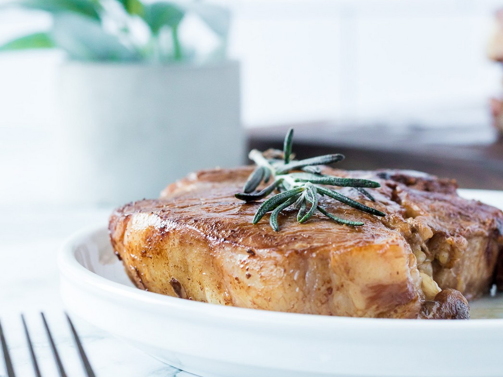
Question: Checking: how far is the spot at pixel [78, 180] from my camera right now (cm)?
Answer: 64.9

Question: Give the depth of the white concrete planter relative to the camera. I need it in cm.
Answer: 64.4

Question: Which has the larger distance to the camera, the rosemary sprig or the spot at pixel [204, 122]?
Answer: spot at pixel [204, 122]

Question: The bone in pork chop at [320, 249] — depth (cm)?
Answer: 37.3

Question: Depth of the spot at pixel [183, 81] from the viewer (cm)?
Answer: 64.4

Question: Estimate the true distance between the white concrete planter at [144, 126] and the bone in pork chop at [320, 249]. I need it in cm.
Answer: 28.1

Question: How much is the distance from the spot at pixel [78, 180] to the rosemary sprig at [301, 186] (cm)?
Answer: 26.1

